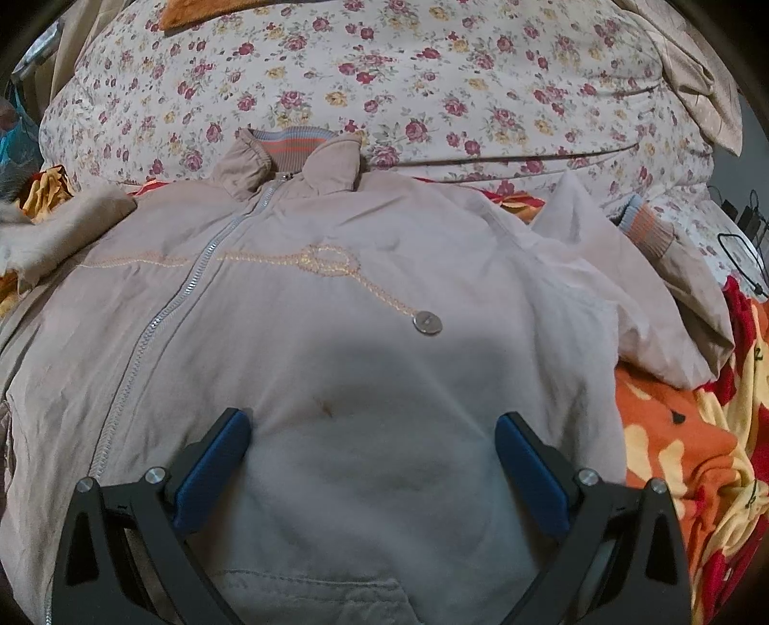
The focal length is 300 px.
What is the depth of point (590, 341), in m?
0.09
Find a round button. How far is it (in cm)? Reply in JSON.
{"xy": [428, 324], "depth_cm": 13.8}
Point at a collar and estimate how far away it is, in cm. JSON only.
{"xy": [327, 157], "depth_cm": 24.7}
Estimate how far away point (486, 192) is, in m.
0.28
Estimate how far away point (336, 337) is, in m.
0.13
